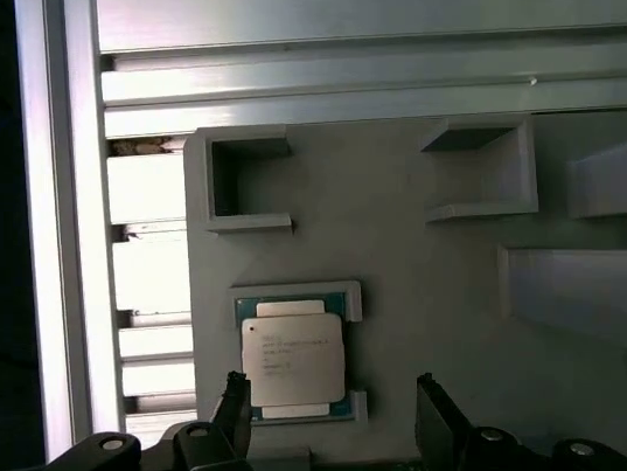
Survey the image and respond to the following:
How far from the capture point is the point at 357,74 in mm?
218

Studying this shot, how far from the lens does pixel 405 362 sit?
0.688 ft

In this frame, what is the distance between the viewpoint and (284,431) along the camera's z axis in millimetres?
206

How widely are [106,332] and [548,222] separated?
0.689 feet

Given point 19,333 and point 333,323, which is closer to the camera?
point 333,323

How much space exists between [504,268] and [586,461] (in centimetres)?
12.6

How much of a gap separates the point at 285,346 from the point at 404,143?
0.344 feet

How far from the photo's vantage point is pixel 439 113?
0.219 meters

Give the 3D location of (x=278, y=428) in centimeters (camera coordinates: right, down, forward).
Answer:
(-1.6, 8.6, 20.6)

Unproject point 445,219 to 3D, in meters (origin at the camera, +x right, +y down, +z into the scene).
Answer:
(0.054, -0.007, 0.191)

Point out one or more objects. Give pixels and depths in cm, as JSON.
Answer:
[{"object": "grey holder plate", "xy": [429, 302], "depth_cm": 21.0}, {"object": "long upright wall", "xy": [592, 293], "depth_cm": 14.7}]

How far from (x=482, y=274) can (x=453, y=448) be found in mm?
119

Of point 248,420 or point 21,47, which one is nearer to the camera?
point 248,420

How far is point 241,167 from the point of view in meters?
0.209

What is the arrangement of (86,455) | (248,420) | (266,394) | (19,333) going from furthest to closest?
1. (19,333)
2. (266,394)
3. (248,420)
4. (86,455)

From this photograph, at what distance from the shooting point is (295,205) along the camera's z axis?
0.209 metres

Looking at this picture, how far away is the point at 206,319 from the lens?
0.677 ft

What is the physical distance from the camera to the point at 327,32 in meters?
0.217
